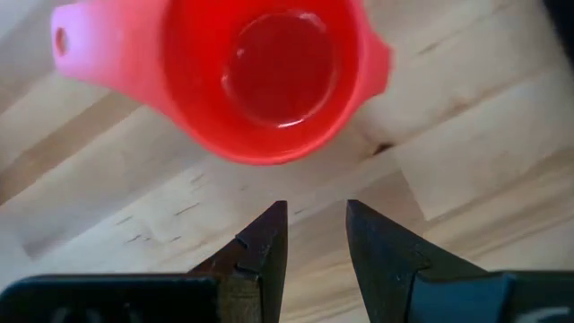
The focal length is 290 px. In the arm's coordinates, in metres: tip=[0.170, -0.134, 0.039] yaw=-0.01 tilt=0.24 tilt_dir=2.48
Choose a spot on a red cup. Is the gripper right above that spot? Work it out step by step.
Red cup: at (260, 71)
Spot straight below the gripper: (330, 175)
Offset right in the picture ≈ -0.039 m
Offset up in the picture ≈ 0.056 m
Picture right, in the arm's axes = (cos(yaw), sin(yaw)) = (cos(-0.01), sin(-0.01)) = (1.000, -0.010)
Picture up, in the arm's axes = (-sin(yaw), cos(yaw)) = (0.010, 1.000)
Move = offset right × picture right + offset up × picture up = -0.039 × (1.000, -0.010) + 0.056 × (0.010, 1.000) = (-0.038, 0.056) m
Goal = tip + move = (0.170, -0.134) + (-0.038, 0.056) = (0.132, -0.078) m
Distance to move = √((-0.038)² + 0.056²) = 0.068 m
Lined up (within 0.02 m)? 0.068 ≥ 0.02, so no
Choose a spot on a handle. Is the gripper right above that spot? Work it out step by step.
Handle: at (106, 30)
Spot straight below the gripper: (330, 175)
Offset right in the picture ≈ -0.089 m
Offset up in the picture ≈ 0.068 m
Picture right, in the arm's axes = (cos(yaw), sin(yaw)) = (cos(-0.01), sin(-0.01)) = (1.000, -0.010)
Picture up, in the arm's axes = (-sin(yaw), cos(yaw)) = (0.010, 1.000)
Move = offset right × picture right + offset up × picture up = -0.089 × (1.000, -0.010) + 0.068 × (0.010, 1.000) = (-0.088, 0.069) m
Goal = tip + move = (0.170, -0.134) + (-0.088, 0.069) = (0.082, -0.065) m
Distance to move = √((-0.088)² + 0.069²) = 0.112 m
Lined up (within 0.02 m)? 0.112 ≥ 0.02, so no
